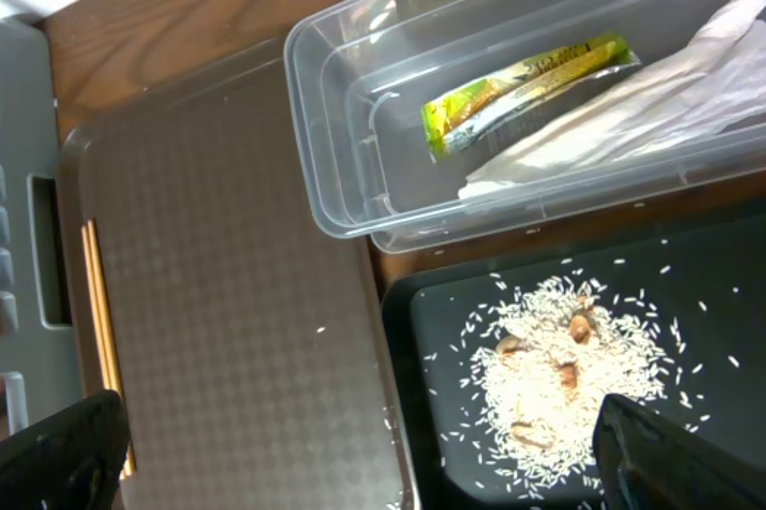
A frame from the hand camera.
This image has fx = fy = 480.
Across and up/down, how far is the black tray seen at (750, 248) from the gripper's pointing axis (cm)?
right: 23.3 and down: 3.7

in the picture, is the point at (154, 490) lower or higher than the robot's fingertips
lower

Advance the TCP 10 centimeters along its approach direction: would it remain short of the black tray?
yes

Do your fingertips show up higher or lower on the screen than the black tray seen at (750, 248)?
lower

